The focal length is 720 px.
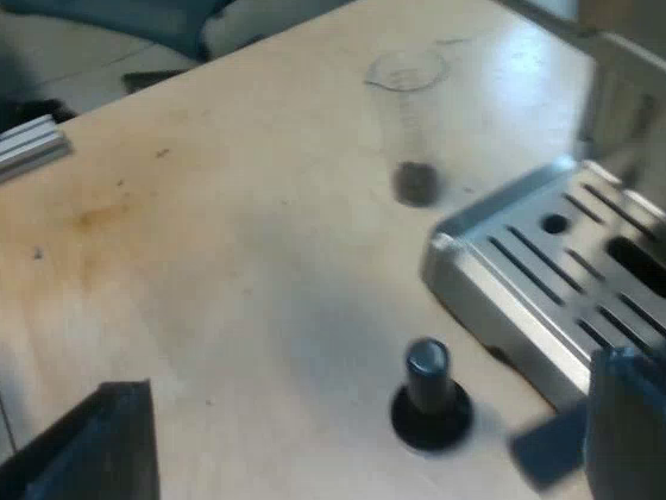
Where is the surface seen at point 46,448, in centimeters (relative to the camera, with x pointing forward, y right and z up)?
(8.4, -3.2, -2.2)

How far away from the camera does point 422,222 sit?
553 mm

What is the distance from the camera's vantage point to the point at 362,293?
513 mm

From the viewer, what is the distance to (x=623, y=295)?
418 millimetres

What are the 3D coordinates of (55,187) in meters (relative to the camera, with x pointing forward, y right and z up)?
(0.633, -0.236, 0.053)

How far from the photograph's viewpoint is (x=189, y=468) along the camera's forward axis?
0.441 meters

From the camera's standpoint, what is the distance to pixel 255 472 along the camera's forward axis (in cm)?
43.4

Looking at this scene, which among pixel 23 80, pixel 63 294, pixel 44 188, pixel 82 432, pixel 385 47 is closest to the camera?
pixel 82 432

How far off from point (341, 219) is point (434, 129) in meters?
0.128

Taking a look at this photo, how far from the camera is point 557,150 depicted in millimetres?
588

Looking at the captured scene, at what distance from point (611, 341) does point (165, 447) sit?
10.70 inches

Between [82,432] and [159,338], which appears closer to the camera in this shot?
[82,432]

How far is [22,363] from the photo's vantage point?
1.673 feet

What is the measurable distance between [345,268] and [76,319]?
0.643 feet

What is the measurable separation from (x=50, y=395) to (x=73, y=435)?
437 mm

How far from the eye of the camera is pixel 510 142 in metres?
0.601

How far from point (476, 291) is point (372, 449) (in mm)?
114

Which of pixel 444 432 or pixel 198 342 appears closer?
pixel 444 432

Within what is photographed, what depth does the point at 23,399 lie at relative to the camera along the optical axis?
0.490 m

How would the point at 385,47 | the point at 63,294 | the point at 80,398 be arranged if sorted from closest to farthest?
the point at 80,398 → the point at 63,294 → the point at 385,47

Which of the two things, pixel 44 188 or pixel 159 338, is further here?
pixel 44 188

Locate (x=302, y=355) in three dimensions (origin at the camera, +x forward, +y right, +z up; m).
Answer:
(0.485, -0.020, -0.070)

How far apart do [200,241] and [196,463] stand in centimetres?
18.6
